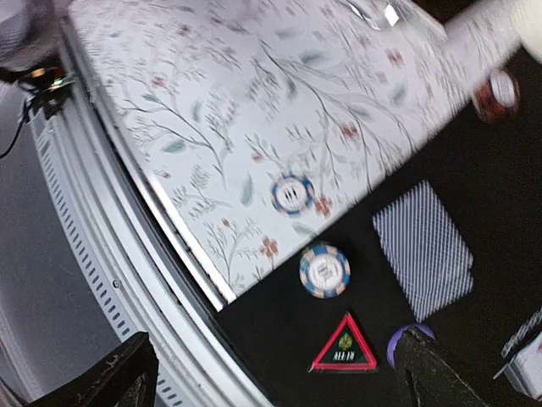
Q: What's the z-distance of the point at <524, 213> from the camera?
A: roughly 207 mm
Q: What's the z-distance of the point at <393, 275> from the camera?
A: roughly 235 mm
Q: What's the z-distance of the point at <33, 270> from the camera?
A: roughly 356 mm
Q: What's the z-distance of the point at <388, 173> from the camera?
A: roughly 246 mm
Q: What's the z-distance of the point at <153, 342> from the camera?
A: roughly 291 mm
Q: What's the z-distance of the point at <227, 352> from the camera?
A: roughly 272 mm
